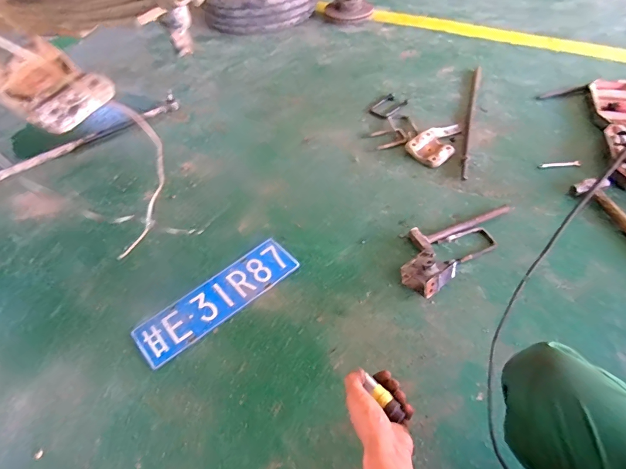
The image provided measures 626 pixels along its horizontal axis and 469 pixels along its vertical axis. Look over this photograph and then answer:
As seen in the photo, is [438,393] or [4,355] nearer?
[438,393]

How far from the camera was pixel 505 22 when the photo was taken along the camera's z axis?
1952 mm

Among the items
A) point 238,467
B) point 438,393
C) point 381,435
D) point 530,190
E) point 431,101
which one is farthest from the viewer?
point 431,101

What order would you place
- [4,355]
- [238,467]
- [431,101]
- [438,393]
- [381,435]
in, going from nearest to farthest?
[381,435] → [238,467] → [438,393] → [4,355] → [431,101]

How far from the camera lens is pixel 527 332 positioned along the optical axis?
824mm

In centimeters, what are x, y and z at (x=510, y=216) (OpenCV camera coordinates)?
(55.7, -4.7, 104.4)

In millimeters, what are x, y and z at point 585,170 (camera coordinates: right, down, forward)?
(833, -195, 1134)

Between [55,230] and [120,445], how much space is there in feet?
2.23

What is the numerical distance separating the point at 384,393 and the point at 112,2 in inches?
20.88

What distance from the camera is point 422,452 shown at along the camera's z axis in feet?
2.30

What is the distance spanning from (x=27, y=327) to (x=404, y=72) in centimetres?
152.4

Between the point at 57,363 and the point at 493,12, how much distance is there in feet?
7.85

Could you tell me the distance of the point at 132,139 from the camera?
141.5 cm

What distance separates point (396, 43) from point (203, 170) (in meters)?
1.11

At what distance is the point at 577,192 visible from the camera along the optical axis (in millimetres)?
1060

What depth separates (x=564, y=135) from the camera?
1.24m

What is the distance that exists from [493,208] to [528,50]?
97.3cm

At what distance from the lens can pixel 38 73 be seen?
58.4 cm

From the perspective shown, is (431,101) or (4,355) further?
(431,101)

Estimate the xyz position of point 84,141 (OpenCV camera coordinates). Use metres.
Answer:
(-0.831, -0.335, 1.435)

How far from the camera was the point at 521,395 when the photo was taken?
0.47m

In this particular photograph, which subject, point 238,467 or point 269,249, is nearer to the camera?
point 238,467

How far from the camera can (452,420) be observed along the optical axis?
733 millimetres
